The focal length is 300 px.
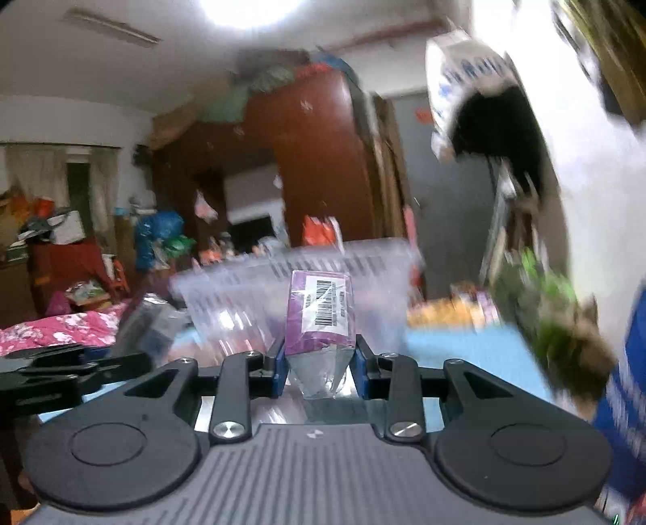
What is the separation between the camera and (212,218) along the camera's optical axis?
3.413 meters

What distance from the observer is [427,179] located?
2.514 m

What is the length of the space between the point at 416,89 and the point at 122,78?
3.507 metres

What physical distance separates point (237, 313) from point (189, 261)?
3221 mm

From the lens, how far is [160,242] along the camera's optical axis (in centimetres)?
306.2

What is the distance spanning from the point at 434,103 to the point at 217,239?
297.6cm

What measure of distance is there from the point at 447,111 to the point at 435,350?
1.021 metres

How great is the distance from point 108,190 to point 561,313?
449.4 cm

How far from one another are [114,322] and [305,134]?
85.88 inches

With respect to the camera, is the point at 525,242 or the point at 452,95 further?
the point at 525,242

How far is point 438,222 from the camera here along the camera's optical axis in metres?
2.547

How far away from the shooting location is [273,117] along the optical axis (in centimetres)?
264.6

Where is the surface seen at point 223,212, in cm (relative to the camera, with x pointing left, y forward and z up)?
(120.6, 358.2, 73.0)

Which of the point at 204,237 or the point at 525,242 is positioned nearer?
the point at 525,242

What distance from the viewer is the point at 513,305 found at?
33.45 inches

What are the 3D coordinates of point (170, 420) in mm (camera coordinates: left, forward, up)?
(31, 52, -31)

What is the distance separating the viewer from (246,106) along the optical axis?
2.729 m

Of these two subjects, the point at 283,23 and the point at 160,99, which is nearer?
the point at 283,23

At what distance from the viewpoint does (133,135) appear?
346.2 centimetres

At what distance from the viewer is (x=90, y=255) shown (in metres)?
2.659

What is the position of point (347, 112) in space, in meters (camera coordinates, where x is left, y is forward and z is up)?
(-0.237, 2.368, 1.376)

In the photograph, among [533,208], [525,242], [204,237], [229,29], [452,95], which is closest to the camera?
[452,95]

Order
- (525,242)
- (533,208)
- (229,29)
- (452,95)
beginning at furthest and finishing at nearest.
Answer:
(229,29) > (525,242) > (533,208) > (452,95)
